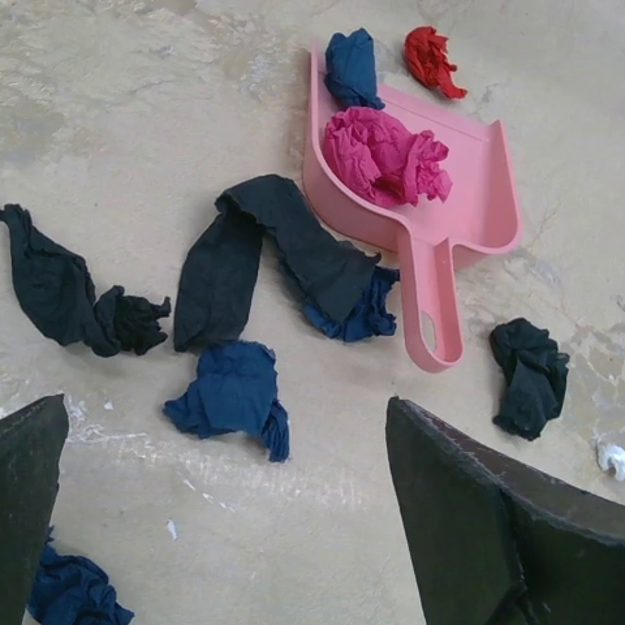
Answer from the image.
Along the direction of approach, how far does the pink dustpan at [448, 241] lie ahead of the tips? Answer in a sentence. The gripper's remaining advance to be level with the pink dustpan at [448, 241] is 14.4 centimetres.
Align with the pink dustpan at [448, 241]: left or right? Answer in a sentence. For alignment with the pink dustpan at [448, 241], the direction of travel is right.
